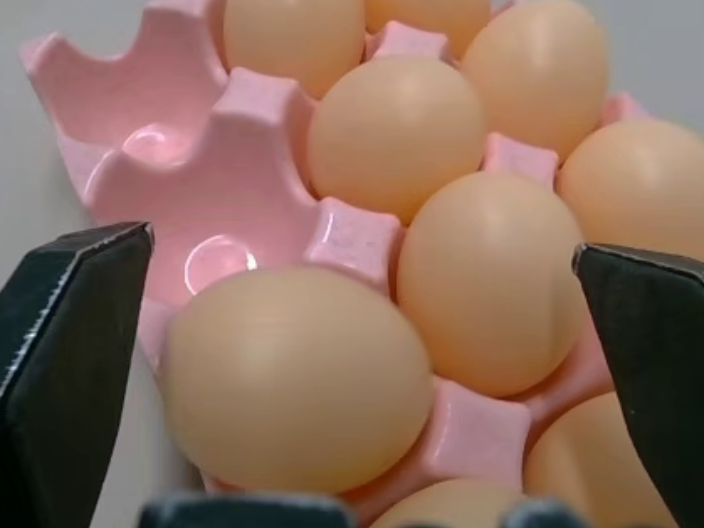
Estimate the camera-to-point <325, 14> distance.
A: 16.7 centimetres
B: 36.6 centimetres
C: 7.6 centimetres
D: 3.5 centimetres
A
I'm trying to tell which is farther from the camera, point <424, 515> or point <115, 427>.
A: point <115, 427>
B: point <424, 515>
B
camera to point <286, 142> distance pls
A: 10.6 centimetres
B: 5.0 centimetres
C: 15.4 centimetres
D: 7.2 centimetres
C
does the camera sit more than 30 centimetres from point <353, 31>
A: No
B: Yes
A
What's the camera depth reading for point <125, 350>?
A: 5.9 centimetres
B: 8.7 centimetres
B
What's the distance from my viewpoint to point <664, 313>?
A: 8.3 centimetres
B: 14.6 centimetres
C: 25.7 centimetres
A
